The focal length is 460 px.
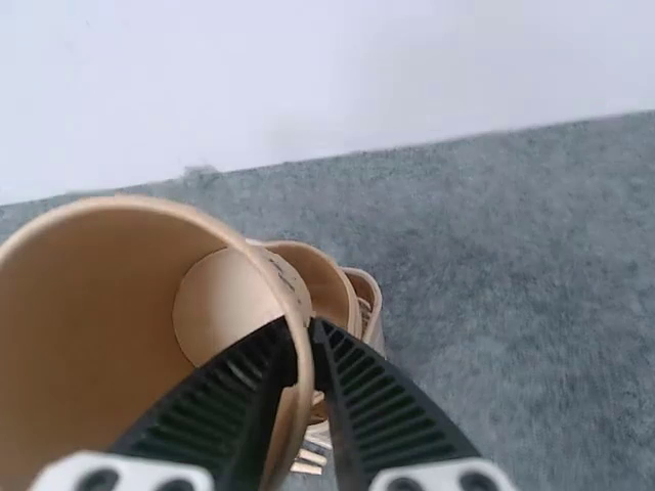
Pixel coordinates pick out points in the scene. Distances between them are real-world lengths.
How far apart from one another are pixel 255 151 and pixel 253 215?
67 mm

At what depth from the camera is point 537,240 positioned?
376 millimetres

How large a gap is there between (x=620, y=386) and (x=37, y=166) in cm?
55.3

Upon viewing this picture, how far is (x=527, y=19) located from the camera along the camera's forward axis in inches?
13.64

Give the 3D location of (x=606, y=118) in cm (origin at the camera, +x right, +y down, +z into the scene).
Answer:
(24.4, -11.7, 42.2)

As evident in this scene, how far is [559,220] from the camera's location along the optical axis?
382 millimetres

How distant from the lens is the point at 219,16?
342 mm

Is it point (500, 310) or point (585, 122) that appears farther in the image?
point (585, 122)

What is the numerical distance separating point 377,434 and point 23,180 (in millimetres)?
540

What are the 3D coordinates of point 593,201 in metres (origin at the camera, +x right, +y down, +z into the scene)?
(0.211, -0.037, 0.384)

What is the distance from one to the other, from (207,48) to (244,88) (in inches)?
1.77

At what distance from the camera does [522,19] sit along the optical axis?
13.64 inches

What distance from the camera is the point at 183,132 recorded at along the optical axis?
440 millimetres

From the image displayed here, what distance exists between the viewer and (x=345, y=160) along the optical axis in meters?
0.457

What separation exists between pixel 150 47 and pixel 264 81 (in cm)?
9.1

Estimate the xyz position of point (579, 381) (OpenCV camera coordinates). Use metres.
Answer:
(0.167, 0.093, 0.319)

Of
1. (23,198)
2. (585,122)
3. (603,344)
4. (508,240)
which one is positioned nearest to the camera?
(603,344)

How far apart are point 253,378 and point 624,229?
364 millimetres

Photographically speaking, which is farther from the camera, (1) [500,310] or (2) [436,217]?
(2) [436,217]

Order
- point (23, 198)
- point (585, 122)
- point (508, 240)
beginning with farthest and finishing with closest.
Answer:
point (23, 198)
point (585, 122)
point (508, 240)

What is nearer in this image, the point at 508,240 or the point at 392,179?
the point at 508,240

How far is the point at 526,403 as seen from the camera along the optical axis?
0.319 metres

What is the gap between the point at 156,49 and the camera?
365 millimetres
